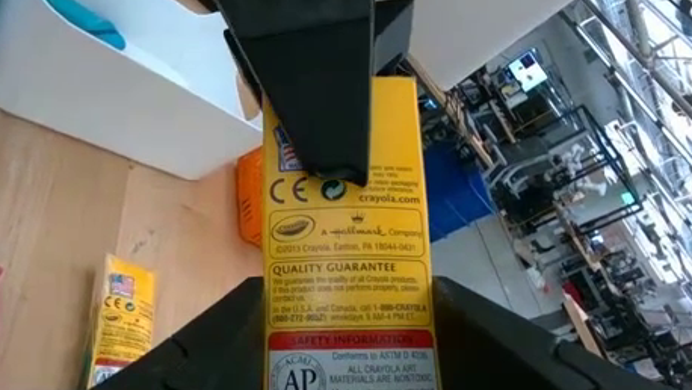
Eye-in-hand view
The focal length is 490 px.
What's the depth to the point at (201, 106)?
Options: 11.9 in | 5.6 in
11.9 in
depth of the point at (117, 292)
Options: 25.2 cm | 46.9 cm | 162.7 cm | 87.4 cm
25.2 cm
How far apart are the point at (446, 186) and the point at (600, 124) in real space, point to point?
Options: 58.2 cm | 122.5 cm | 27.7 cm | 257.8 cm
257.8 cm
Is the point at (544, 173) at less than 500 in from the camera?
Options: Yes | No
Yes
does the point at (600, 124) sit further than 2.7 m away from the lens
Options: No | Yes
Yes
